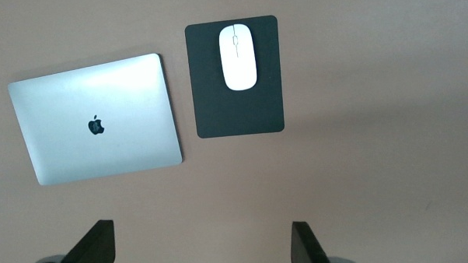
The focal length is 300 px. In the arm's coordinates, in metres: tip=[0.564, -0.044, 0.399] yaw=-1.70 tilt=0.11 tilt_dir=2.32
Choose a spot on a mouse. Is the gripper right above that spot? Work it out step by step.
Mouse: pixel (235, 37)
Spot straight below the gripper: (230, 119)
Error right in the picture ≈ 0.012 m
Error up in the picture ≈ 0.146 m
Picture right, in the arm's axes = (cos(yaw), sin(yaw)) = (cos(-1.70), sin(-1.70)) = (-0.129, -0.992)
Picture up, in the arm's axes = (-sin(yaw), cos(yaw)) = (0.992, -0.129)
Move = error right × picture right + error up × picture up = 0.012 × (-0.129, -0.992) + 0.146 × (0.992, -0.129) = (0.143, -0.031) m
Goal = tip + move = (0.564, -0.044) + (0.143, -0.031) = (0.707, -0.075) m
Distance to move = √(0.143² + (-0.031)²) = 0.146 m
Lined up (within 0.02 m)? 0.146 ≥ 0.02, so no
